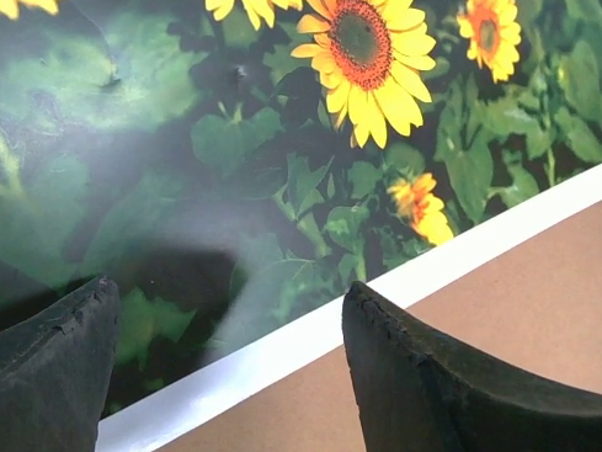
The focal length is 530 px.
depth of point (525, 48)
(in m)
0.252 m
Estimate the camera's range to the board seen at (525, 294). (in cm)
26.1 cm
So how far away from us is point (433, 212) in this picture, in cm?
22.2 cm
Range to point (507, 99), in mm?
246 mm
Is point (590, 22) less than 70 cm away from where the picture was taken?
yes
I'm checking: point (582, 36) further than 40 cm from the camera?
no
